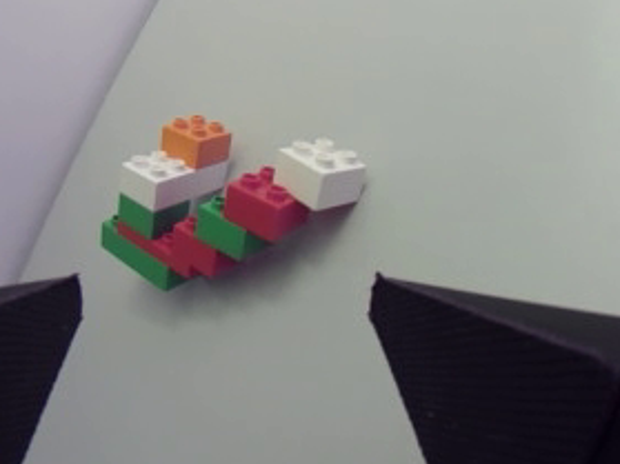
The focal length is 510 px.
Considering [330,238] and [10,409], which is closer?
[10,409]

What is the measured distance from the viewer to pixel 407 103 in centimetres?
24.8

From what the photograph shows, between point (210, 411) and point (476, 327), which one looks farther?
point (210, 411)

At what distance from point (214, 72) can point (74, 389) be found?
0.935ft

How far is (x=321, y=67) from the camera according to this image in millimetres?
296

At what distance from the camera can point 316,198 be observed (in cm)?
23.2

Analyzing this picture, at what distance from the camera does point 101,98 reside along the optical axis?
1.700 feet

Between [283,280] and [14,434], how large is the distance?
0.20 metres

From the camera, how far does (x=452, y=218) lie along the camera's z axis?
0.22 meters

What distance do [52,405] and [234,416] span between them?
0.23 m

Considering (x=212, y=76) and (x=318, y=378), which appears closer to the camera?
(x=318, y=378)

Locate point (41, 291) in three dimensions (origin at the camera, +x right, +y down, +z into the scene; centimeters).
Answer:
(-5.1, 1.3, 8.7)

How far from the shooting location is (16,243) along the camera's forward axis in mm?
521

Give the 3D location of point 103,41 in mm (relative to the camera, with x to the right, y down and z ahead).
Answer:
(-224, -207, 491)

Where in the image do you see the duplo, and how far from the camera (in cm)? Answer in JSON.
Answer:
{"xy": [230, 200], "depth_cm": 24.3}

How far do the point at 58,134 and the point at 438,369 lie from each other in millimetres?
526

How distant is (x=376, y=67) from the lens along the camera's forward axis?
0.27m

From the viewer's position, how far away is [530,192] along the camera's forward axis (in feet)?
0.64
